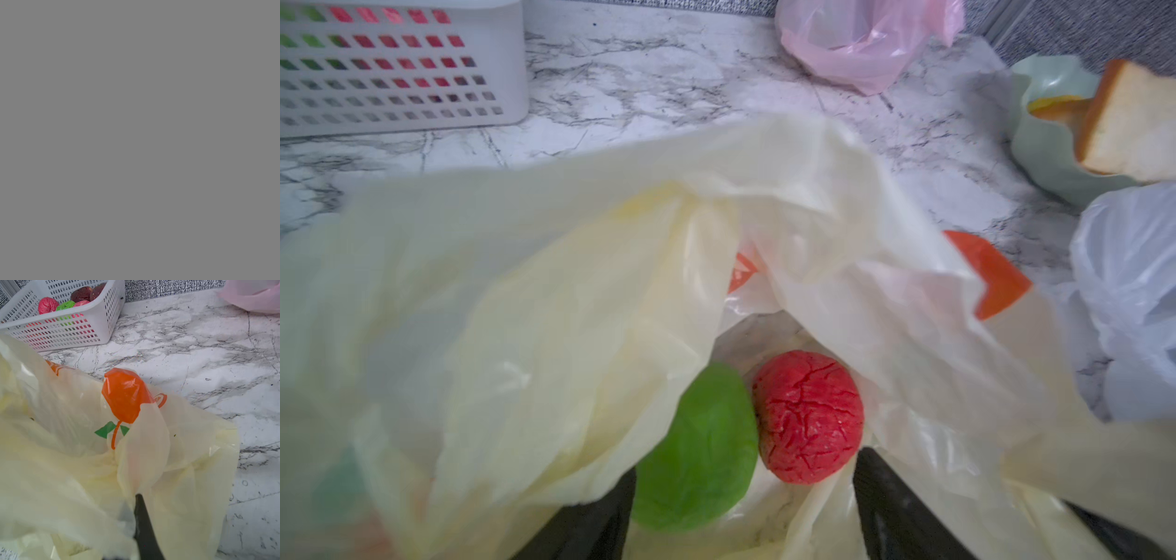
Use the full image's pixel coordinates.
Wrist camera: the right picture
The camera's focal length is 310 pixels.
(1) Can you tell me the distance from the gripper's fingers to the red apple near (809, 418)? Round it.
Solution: 6 centimeters
